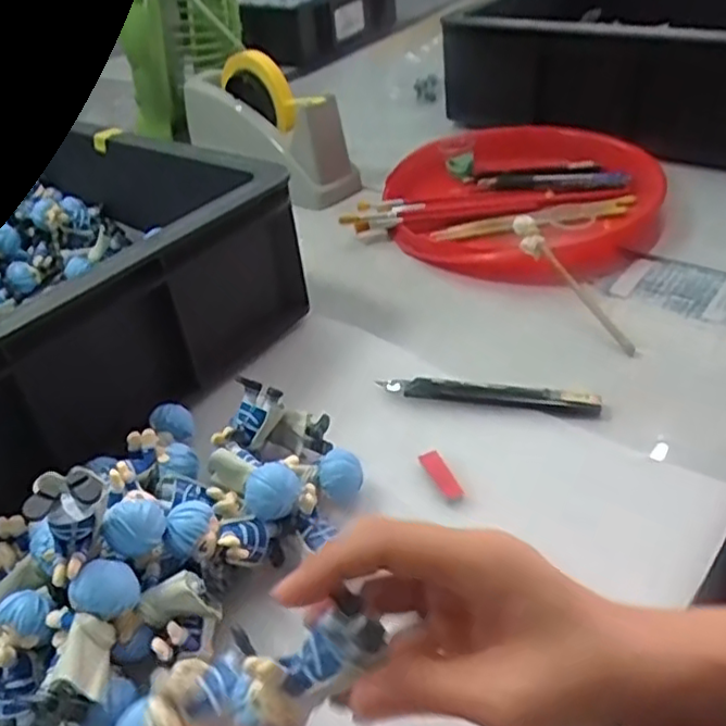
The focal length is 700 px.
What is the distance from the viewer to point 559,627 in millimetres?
229

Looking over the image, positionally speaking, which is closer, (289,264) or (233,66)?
(289,264)

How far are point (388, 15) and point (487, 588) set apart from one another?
1189 mm

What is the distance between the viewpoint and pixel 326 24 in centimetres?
116.5

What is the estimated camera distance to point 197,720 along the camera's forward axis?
27.4cm

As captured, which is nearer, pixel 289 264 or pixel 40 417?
pixel 40 417

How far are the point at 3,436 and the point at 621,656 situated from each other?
33.3 cm

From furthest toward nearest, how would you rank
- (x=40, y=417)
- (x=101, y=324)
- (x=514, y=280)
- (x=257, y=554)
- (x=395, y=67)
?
(x=395, y=67) > (x=514, y=280) > (x=101, y=324) > (x=40, y=417) > (x=257, y=554)

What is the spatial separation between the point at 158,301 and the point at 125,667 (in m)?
0.218

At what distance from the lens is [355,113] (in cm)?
106.6

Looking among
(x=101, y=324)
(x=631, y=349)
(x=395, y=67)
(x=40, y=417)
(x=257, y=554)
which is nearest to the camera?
(x=257, y=554)

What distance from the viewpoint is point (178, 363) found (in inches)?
18.34

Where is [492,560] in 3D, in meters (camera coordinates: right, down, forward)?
(0.043, 0.066, 0.233)

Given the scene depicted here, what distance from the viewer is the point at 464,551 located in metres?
0.234

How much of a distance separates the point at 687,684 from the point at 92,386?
1.244ft

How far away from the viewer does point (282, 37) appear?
1161 millimetres

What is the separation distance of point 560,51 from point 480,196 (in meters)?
0.288

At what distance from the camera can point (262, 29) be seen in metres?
1.159

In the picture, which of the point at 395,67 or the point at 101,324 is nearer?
the point at 101,324

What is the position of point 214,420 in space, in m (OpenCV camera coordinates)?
(-0.096, 0.037, 0.453)

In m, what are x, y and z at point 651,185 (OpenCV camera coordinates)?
(0.260, -0.160, 0.632)

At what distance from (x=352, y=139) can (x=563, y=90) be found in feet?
1.128

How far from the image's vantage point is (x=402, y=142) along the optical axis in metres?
1.022
